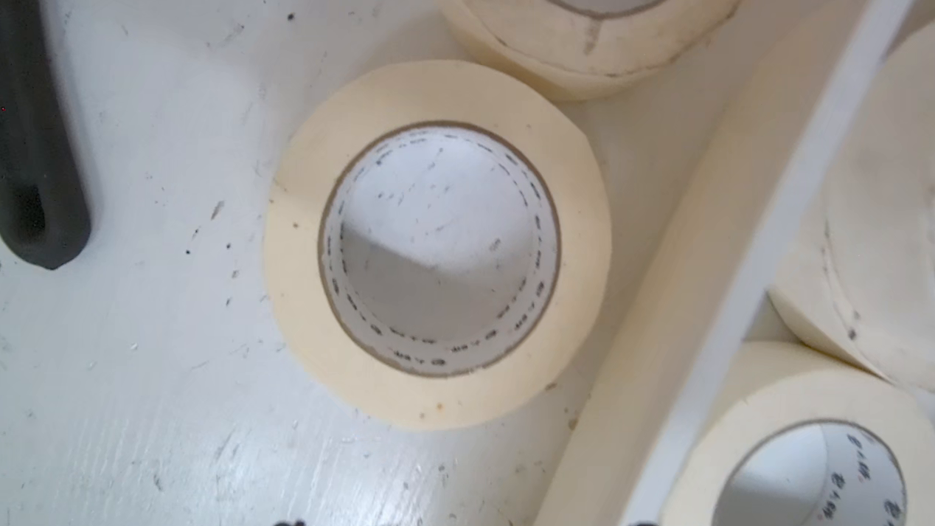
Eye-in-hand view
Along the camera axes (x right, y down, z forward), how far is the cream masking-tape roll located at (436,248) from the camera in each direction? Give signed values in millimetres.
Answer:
-12, -7, 200
